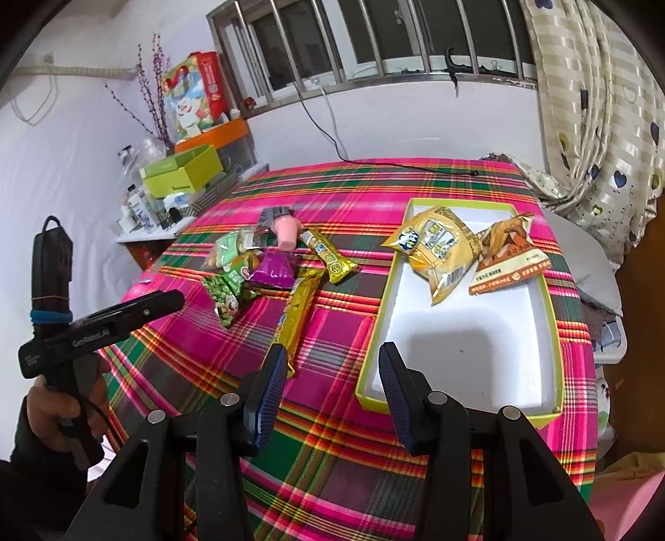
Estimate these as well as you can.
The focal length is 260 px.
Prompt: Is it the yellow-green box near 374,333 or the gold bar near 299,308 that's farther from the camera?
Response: the gold bar

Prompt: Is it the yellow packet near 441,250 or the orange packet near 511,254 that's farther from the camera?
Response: the yellow packet

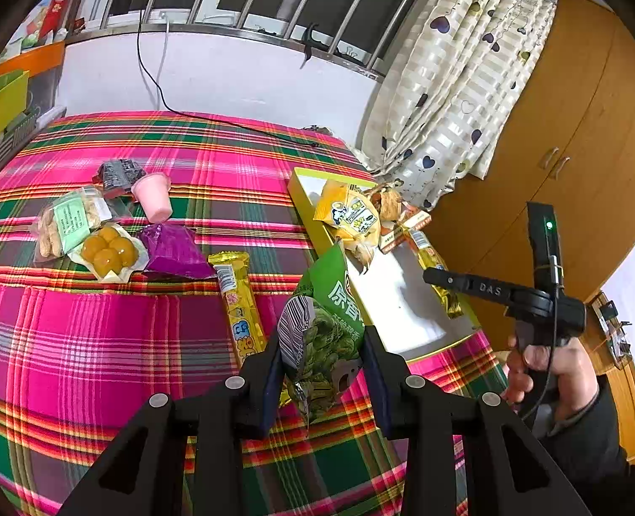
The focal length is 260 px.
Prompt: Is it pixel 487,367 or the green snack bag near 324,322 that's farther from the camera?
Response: pixel 487,367

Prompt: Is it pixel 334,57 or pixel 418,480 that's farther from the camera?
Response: pixel 334,57

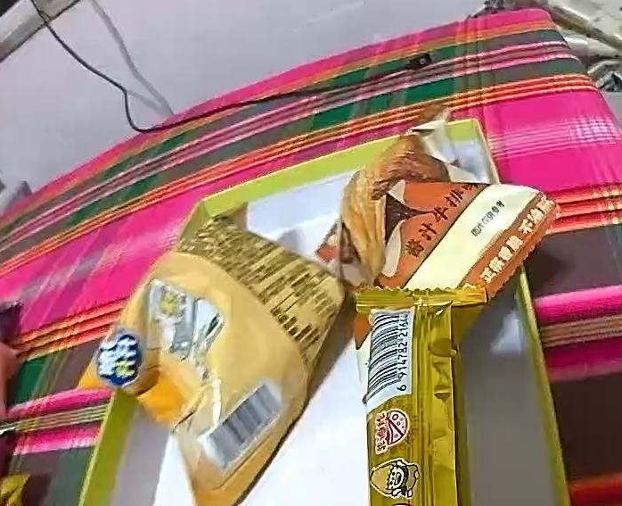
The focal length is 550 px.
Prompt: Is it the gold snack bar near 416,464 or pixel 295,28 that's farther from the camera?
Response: pixel 295,28

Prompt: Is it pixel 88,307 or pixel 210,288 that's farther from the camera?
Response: pixel 88,307

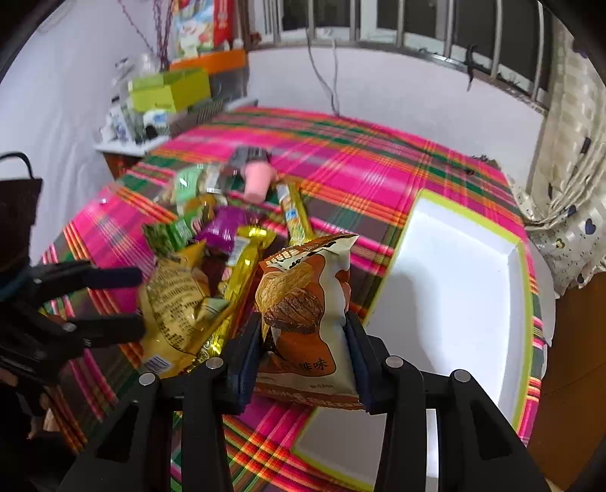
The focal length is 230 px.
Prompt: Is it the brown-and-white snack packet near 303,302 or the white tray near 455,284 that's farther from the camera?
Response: the white tray

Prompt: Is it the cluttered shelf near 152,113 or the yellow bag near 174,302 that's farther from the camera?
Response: the cluttered shelf

